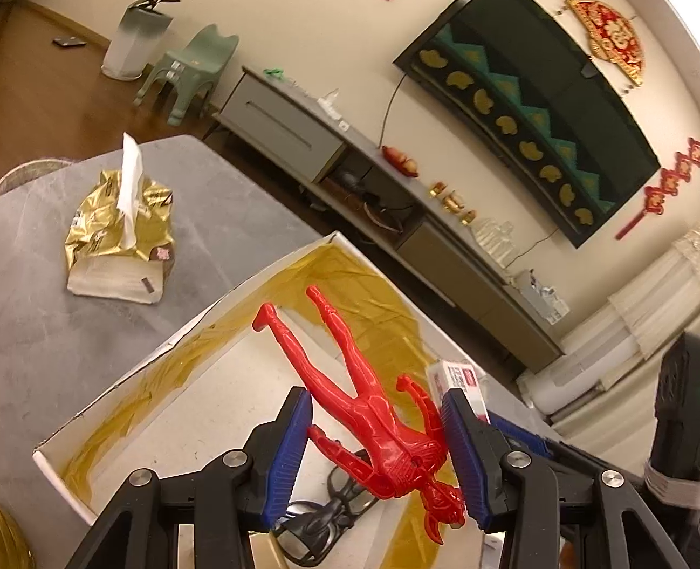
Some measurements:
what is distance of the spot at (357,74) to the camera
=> 57.7 in or so.
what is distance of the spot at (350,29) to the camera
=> 52.8 in or so.
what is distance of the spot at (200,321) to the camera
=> 6.4 in or so.
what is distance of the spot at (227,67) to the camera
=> 59.7 in or so.
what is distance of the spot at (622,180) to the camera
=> 51.3 in or so.
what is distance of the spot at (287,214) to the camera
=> 21.4 in or so.
